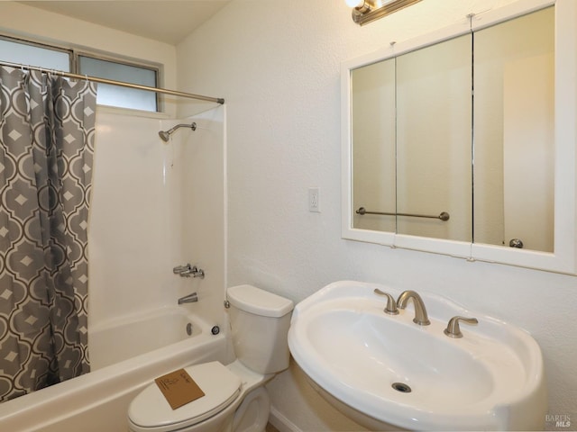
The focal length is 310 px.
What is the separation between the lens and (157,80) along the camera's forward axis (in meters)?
2.62

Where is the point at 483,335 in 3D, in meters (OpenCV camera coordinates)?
(0.59, 0.36, 0.94)

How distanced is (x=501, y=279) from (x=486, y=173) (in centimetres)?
34

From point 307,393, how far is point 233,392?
45 cm

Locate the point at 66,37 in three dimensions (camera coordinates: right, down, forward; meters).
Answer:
(-1.51, -1.22, 2.13)

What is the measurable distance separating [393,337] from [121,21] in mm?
2598

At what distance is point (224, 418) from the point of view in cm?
130

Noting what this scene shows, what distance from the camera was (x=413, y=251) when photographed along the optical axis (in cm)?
116

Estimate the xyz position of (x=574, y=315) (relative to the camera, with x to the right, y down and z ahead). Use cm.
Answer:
(77, 27, 85)

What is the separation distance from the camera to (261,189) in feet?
5.91

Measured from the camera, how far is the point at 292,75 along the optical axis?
1.57 m

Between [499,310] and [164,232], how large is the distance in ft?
7.53

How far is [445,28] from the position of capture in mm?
1027

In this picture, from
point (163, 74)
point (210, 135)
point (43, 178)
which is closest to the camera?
point (43, 178)

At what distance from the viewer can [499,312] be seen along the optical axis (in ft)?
3.17

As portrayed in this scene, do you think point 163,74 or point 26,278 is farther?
point 163,74

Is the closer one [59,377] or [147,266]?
[59,377]

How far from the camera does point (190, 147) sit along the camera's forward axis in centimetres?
241

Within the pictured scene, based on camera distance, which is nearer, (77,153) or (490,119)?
(490,119)

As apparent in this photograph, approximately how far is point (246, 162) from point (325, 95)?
666 mm

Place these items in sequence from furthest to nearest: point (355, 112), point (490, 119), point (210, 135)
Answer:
1. point (210, 135)
2. point (355, 112)
3. point (490, 119)

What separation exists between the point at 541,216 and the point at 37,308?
2136mm

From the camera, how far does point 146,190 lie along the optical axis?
246cm
